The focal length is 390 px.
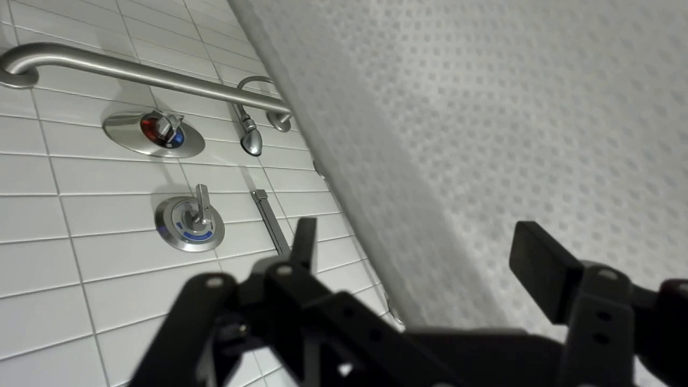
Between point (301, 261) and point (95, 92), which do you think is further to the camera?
point (95, 92)

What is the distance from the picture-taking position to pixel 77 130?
0.685 metres

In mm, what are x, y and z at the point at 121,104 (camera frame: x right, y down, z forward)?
(-445, -177, 787)

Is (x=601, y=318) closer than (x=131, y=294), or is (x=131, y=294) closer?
(x=601, y=318)

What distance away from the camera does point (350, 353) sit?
0.081 metres

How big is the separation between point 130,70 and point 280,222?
43.6 cm

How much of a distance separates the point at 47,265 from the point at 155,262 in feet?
0.482

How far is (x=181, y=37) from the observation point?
3.485 feet

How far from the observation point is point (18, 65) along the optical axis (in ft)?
2.119

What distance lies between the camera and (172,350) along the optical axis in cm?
8.3

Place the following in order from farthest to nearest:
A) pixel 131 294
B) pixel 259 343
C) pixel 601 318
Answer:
pixel 131 294 > pixel 259 343 > pixel 601 318

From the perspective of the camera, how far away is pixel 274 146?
3.583ft

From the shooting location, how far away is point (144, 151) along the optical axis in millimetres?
749

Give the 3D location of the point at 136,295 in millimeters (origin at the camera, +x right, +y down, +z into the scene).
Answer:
(-315, 155, 597)

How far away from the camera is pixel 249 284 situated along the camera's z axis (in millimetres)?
117

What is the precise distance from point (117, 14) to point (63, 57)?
0.327 meters

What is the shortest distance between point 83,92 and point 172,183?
230 mm

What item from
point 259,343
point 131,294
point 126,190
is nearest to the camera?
point 259,343

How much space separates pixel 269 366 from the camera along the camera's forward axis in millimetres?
679

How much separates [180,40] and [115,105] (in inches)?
14.51

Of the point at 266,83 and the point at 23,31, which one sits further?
the point at 266,83

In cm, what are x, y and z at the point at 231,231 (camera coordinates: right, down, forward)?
(-22.9, 7.8, 80.3)

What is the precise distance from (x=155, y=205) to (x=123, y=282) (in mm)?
162
